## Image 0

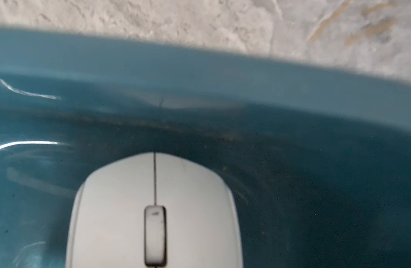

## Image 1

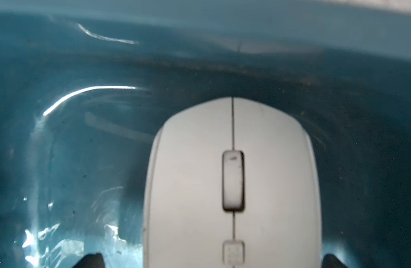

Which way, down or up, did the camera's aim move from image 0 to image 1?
Down.
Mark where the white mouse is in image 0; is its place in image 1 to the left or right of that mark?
Right.
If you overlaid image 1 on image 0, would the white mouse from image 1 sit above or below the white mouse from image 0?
Above.
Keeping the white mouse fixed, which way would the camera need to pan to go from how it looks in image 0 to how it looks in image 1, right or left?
Left.
